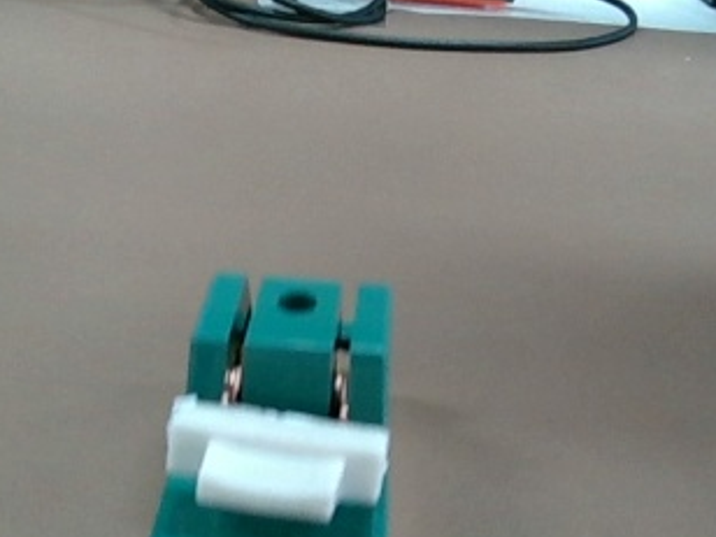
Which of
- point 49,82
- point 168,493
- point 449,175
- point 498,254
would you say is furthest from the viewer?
point 49,82

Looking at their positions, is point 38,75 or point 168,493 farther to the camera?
point 38,75

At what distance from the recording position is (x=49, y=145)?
0.379 meters

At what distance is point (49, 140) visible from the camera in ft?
1.253

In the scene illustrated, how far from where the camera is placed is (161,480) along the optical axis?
21.3 centimetres

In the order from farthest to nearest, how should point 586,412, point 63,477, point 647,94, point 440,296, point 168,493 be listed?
point 647,94 → point 440,296 → point 586,412 → point 63,477 → point 168,493

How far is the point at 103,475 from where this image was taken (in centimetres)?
21.3

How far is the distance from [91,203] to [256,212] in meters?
0.061

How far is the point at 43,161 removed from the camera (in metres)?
0.365

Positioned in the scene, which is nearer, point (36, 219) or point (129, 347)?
point (129, 347)

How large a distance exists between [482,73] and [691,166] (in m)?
0.134

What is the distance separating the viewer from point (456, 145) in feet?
1.315

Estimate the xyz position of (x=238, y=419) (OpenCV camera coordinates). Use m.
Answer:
(-0.021, 0.026, 0.155)

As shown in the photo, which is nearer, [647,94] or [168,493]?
[168,493]

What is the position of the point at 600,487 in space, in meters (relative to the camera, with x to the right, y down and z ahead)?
(0.060, 0.054, 0.217)

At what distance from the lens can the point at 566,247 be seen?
0.326m

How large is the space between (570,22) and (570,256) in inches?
12.10

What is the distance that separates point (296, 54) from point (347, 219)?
191mm

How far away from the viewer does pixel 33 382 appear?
0.243 metres

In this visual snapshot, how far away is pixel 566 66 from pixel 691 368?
0.926 feet

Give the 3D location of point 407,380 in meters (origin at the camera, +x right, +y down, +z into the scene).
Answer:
(0.014, 0.032, 0.252)

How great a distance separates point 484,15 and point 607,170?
0.746 ft

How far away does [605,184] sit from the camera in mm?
375
